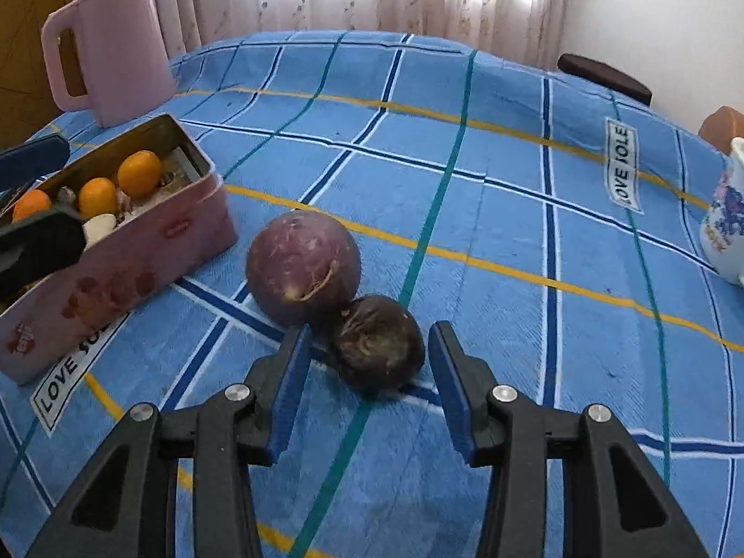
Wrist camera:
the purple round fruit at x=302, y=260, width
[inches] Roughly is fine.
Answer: Roughly 2 inches
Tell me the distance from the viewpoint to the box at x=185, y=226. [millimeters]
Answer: Roughly 154 millimeters
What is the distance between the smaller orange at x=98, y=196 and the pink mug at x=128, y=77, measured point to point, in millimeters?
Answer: Roughly 269 millimeters
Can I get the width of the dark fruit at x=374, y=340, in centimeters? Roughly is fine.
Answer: Roughly 4 centimeters
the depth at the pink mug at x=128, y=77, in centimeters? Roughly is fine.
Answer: Roughly 32 centimeters
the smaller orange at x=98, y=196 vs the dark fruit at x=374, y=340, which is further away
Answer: The smaller orange
